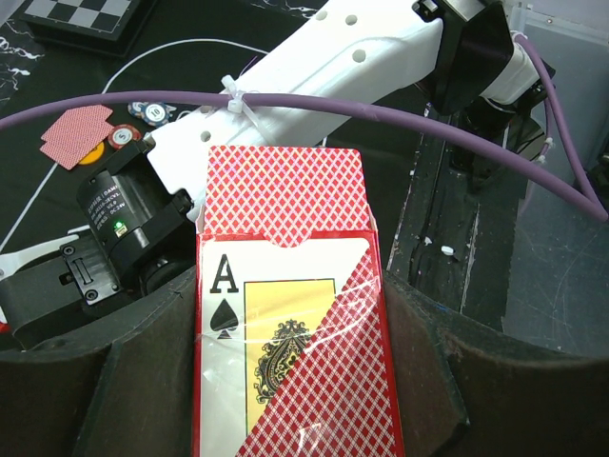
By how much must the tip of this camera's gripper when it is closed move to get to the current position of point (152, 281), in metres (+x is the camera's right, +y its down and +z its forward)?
(-0.084, 0.012, 0.072)

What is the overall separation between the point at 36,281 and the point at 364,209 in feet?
0.726

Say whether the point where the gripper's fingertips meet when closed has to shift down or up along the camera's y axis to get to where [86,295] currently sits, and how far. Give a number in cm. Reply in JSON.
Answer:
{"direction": "down", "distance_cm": 2.4}

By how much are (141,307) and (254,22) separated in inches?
25.72

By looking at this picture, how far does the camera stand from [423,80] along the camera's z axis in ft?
0.853

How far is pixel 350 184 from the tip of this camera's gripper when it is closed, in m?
0.044

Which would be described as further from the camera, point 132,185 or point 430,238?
point 430,238

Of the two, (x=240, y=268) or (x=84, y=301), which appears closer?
(x=240, y=268)

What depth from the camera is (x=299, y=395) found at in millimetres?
113

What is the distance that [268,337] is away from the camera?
10.0 cm

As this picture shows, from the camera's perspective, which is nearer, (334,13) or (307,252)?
(307,252)

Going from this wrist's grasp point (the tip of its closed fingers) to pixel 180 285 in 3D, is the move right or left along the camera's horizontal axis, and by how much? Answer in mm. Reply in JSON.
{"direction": "left", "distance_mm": 36}

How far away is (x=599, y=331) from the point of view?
0.467 m

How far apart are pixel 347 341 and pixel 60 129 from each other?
0.600m

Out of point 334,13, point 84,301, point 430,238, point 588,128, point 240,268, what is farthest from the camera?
point 588,128

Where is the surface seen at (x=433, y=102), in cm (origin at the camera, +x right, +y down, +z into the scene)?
(10.1, -9.6, 27.6)

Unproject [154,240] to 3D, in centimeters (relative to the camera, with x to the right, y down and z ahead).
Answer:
(-8.2, 0.5, 21.3)

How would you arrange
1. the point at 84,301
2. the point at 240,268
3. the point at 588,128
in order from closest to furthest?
the point at 240,268 < the point at 84,301 < the point at 588,128

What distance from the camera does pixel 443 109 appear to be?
0.281 m

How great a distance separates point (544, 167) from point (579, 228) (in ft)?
0.342

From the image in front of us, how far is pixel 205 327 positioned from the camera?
4.62 inches

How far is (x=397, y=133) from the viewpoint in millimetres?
563

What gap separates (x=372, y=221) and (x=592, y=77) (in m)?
0.728

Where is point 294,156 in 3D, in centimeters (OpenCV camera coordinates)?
(-0.1, -3.1, 15.4)

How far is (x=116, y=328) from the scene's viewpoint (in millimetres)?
83

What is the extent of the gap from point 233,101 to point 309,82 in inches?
1.74

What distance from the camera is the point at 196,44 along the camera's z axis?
1.993ft
